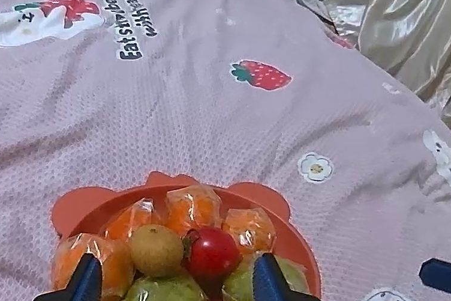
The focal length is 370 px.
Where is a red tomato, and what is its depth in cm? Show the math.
Location: (213, 250)
Opposite edges: (212, 227), (213, 279)
Size in the image = sqrt((213 - 212)^2 + (279 - 227)^2) = 52 px
True size ≈ 2.9 cm
Distance from the camera = focal length * true size / size in the image = 370 * 2.9 / 52 = 20.6 cm
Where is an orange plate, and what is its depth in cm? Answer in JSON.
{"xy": [84, 209], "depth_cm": 22.1}
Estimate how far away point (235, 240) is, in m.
0.219
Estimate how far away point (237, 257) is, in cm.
20.2
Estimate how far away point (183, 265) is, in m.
0.193
